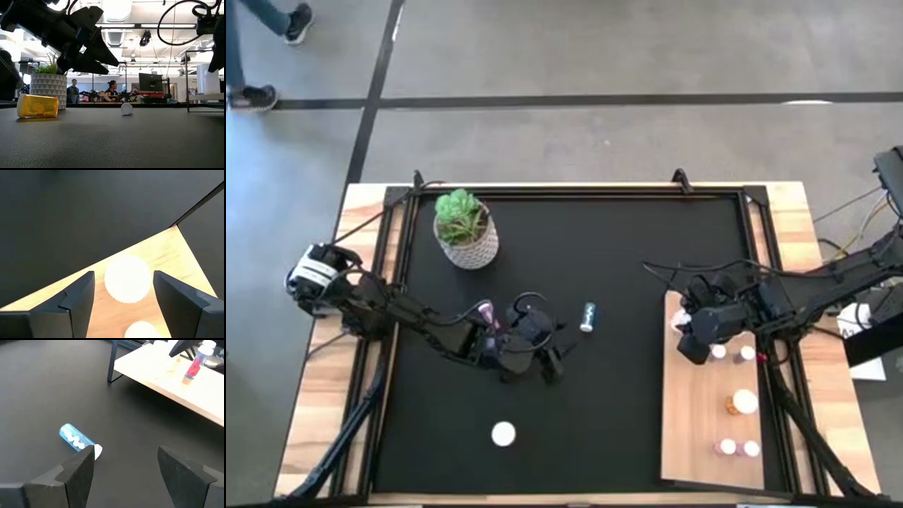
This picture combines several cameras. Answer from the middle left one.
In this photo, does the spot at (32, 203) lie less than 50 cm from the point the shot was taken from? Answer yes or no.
yes

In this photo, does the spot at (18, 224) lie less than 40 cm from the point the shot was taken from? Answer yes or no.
yes

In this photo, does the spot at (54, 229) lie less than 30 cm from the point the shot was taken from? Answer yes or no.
yes

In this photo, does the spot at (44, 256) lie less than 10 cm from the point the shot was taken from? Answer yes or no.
no

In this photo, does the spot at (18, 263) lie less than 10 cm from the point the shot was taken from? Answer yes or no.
no

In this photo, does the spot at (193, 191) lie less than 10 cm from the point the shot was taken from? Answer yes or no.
no

